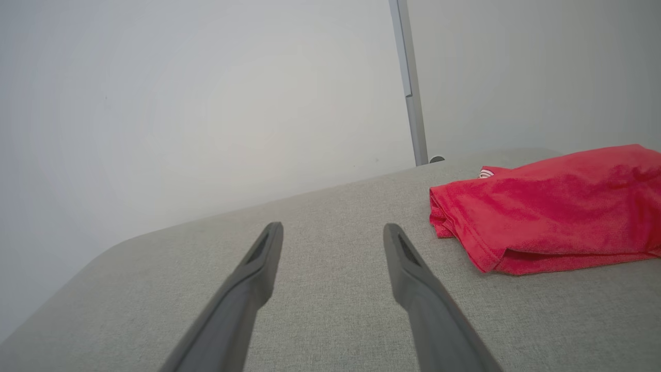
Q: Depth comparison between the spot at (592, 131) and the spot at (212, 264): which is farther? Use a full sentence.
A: Comparing how far the spot at (592, 131) and the spot at (212, 264) are from the camera, the farther is the spot at (592, 131).
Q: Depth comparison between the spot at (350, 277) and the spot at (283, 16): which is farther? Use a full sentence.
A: Comparing how far the spot at (350, 277) and the spot at (283, 16) are from the camera, the farther is the spot at (283, 16).
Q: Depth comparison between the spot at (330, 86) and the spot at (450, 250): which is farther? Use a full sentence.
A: Comparing how far the spot at (330, 86) and the spot at (450, 250) are from the camera, the farther is the spot at (330, 86).
